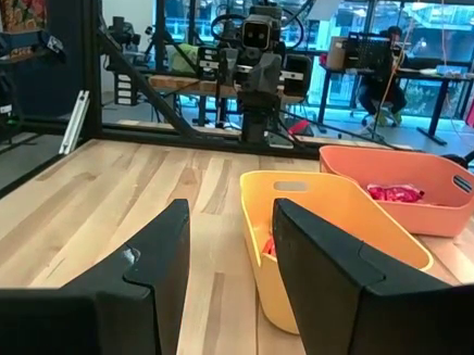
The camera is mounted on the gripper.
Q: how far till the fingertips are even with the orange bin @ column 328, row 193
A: 0.316 m.
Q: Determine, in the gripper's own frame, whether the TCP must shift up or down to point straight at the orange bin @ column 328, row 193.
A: Down.
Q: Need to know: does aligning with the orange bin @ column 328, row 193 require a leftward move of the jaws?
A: No.
